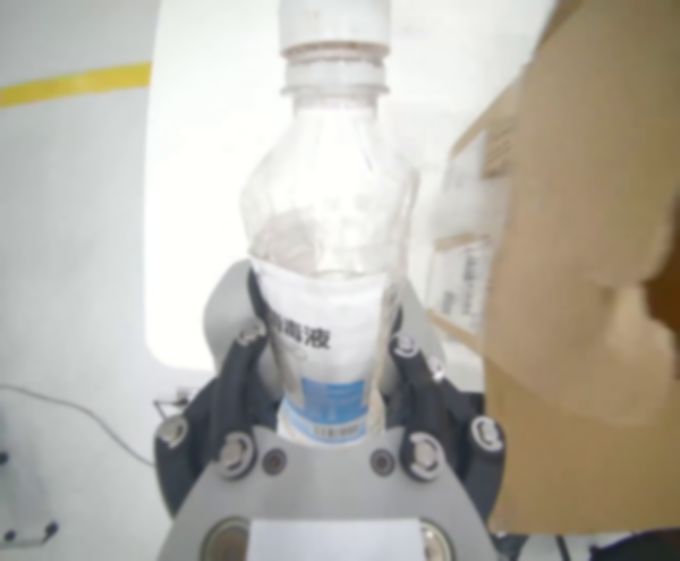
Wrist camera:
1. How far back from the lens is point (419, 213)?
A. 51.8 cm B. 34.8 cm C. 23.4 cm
B
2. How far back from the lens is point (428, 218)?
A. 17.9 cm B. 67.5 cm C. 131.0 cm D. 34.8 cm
D
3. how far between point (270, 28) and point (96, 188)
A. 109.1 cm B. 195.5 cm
A
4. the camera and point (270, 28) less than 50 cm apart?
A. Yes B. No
A
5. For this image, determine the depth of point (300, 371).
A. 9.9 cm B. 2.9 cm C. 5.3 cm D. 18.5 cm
A
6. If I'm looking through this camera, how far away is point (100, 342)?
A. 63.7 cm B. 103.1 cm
B
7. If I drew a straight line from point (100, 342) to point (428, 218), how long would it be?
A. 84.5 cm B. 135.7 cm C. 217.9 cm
B
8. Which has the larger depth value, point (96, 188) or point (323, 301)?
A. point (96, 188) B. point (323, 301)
A
